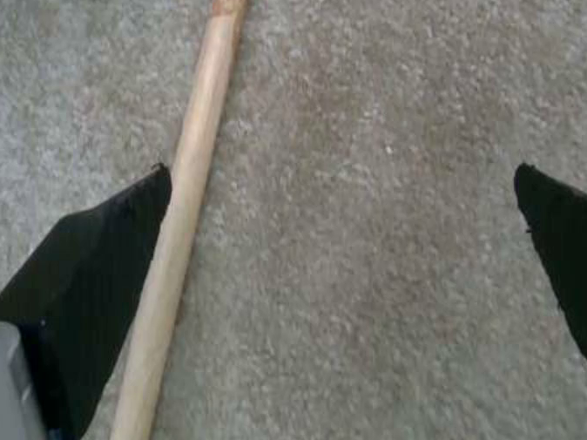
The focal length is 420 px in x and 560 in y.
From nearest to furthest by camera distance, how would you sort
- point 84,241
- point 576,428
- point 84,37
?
point 84,241
point 576,428
point 84,37

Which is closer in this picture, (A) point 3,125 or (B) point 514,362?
(B) point 514,362

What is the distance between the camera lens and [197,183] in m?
0.179

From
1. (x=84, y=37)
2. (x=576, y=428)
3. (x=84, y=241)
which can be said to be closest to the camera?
(x=84, y=241)

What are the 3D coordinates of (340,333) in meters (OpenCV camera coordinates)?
(0.019, 0.034, 0.174)

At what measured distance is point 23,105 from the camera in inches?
8.37

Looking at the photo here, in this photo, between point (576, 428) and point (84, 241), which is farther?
point (576, 428)

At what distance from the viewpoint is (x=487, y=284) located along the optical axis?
0.528 ft

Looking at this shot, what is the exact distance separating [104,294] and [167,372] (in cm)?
10.6

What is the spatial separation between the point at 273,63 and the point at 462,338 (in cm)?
11.7

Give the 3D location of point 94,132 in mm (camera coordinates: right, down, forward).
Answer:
(-95, -32, 204)

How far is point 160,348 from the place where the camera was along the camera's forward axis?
0.178m

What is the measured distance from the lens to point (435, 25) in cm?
17.4

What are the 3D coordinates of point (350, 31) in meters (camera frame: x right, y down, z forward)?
(0.025, -0.062, 0.181)

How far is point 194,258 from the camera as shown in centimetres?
18.9

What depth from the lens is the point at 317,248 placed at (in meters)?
0.179

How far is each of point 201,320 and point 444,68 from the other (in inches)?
5.16

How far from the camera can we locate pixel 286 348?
0.178 metres

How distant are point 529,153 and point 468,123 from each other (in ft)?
0.081

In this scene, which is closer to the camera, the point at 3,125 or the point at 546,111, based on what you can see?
the point at 546,111

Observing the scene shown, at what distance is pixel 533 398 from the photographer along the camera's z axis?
154 millimetres
